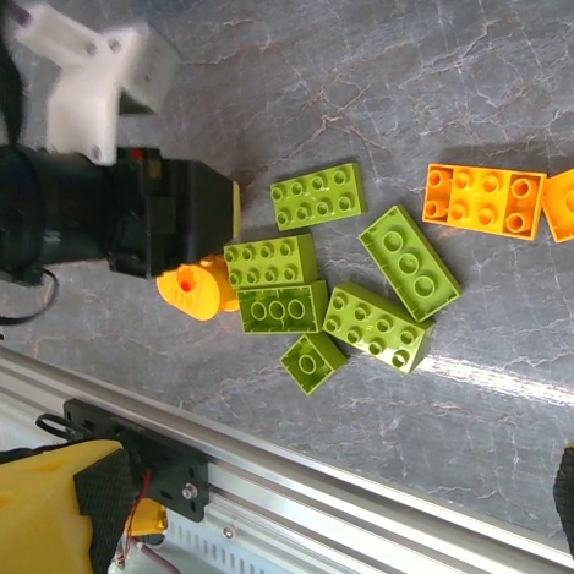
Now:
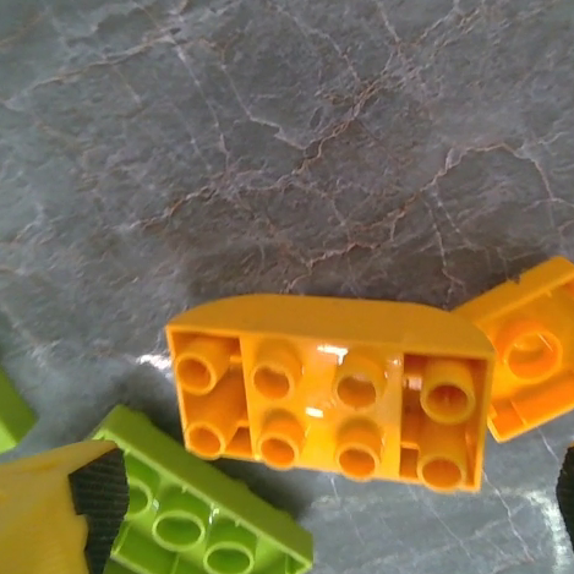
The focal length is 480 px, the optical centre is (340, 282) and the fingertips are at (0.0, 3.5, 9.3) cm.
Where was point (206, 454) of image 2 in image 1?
[429, 216]
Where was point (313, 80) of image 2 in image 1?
[505, 81]
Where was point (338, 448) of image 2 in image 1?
[479, 211]
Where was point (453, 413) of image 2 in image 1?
[523, 194]
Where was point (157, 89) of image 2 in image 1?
[448, 83]
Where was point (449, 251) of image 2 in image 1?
[552, 156]
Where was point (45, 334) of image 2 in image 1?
[382, 174]
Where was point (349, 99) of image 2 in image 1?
[518, 88]
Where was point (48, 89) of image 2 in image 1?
[412, 82]
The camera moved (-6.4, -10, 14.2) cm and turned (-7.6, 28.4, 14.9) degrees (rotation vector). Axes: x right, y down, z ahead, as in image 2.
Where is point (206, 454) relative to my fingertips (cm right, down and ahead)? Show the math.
In image 1: (429, 216)
Lens distortion: small
Corrected for the turn = (429, 216) rotated by (7.6, -28.4, -14.9) degrees = (155, 155)
Disparity in y = 155 - 454 = -299 px
Pixels from centre = 155 - 282 = -127 px
Depth = (focal length · move down - pixels from centre · move ahead) / disparity = (480 · (-10) - (-127) · 14.2) / (-299) = (-4800 - (-1803.4)) / (-299) = -2996.6 / (-299) = 10.0 cm
Right of the camera = (x - centre x) · depth / focal length = (206 - 340) · 10.0 / 480 = -2.8 cm
Down from the camera = (y - centre y) · depth / focal length = (454 - 282) · 10.0 / 480 = 3.6 cm
Offset = (right, down, depth) - fingertips = (-2.8, 3.6, 10.0) - (0.0, 3.5, 9.3) = (-2.8, 0.1, 0.7) cm
Between the fingers? maybe
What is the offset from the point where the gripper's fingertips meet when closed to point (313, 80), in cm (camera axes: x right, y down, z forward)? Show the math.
In image 1: (505, 81)
Lens distortion: small
Corrected for the turn = (505, 81) rotated by (7.6, -28.4, -14.9) degrees = (196, -1)
Disparity in x = 196 - 313 = -117 px
Pixels from centre = 196 - 340 = -144 px
Depth = (focal length · move right - pixels from centre · move ahead) / disparity = (480 · (-6.4) - (-144) · 14.2) / (-117) = (-3072 - (-2044.8)) / (-117) = -1027.2 / (-117) = 8.8 cm
Right of the camera = (x - centre x) · depth / focal length = (313 - 340) · 8.8 / 480 = -0.5 cm
Down from the camera = (y - centre y) · depth / focal length = (80 - 282) · 8.8 / 480 = -3.7 cm
Offset = (right, down, depth) - fingertips = (-0.5, -3.7, 8.8) - (0.0, 3.5, 9.3) = (-0.5, -7.2, -0.5) cm
Between the fingers? no
